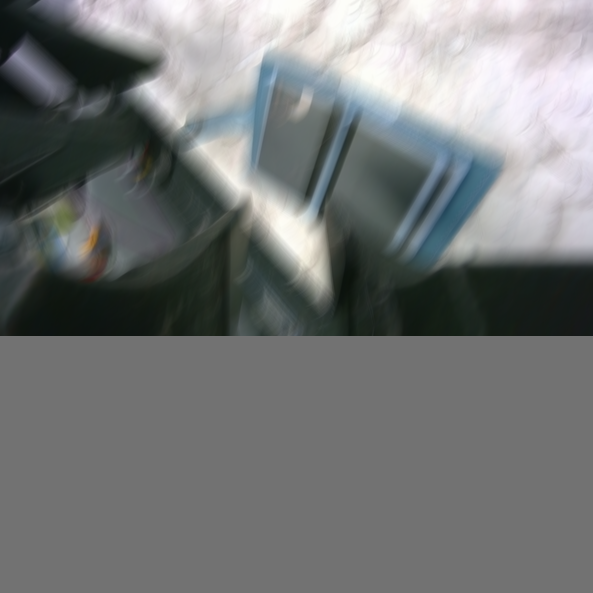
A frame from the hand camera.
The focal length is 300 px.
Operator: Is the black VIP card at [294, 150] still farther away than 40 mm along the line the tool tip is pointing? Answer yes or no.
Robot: yes
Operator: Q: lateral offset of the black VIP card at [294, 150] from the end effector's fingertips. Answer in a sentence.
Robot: Relative to the jaws, the side-to-side position of the black VIP card at [294, 150] is 4 mm right.
